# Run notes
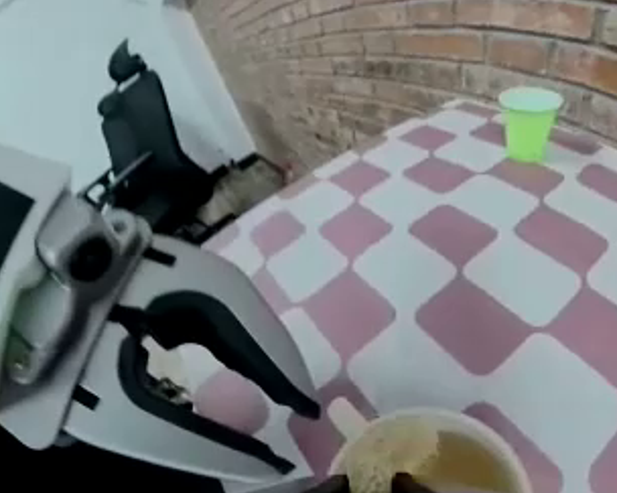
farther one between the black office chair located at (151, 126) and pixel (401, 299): the black office chair located at (151, 126)
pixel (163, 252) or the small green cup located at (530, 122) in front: pixel (163, 252)
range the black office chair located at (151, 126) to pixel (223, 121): 46 in
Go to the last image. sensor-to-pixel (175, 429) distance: 4 in
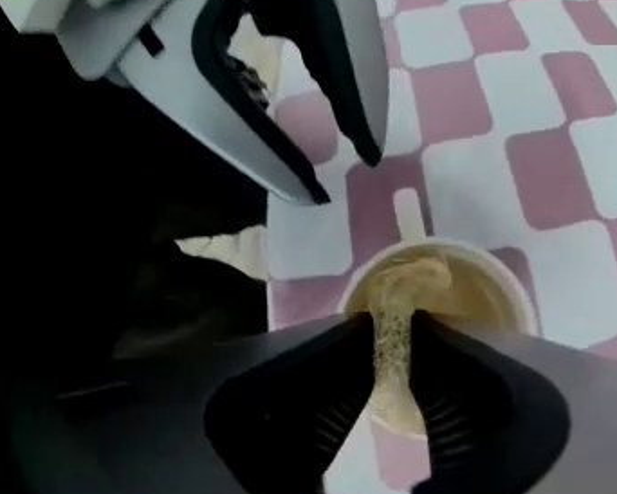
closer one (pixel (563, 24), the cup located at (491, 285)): the cup located at (491, 285)
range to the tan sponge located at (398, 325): 5 in
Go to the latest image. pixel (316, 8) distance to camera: 3 in
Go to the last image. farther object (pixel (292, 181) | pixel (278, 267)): pixel (278, 267)
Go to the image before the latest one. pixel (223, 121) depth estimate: 101 in
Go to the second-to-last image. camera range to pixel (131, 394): 4 in
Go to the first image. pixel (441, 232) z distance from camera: 12 in
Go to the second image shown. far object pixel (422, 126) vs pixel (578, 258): pixel (422, 126)
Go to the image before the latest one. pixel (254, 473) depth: 4 in
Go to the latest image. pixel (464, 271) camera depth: 5 in
